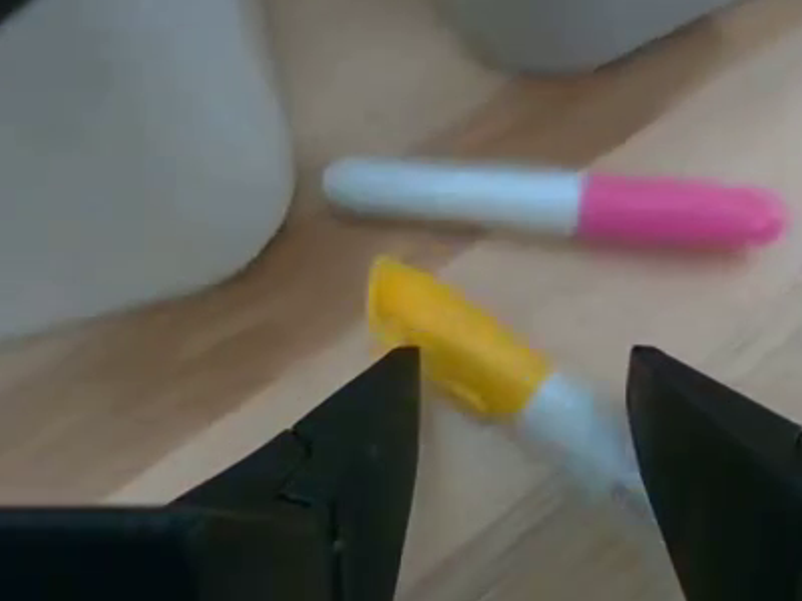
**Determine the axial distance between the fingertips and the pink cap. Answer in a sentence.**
The gripper's remaining advance to be level with the pink cap is 2.5 centimetres.

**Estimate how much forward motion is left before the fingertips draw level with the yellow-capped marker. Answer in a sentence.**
The gripper's remaining advance to be level with the yellow-capped marker is 0.7 centimetres.

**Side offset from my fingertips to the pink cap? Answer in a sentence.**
The left-right offset of the pink cap with respect to the end effector is 3.1 centimetres to the right.

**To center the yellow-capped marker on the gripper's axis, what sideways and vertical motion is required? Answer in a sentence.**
Depth aside, aligning with the yellow-capped marker needs a move of 0.9 centimetres to the left and 0.1 centimetres up.

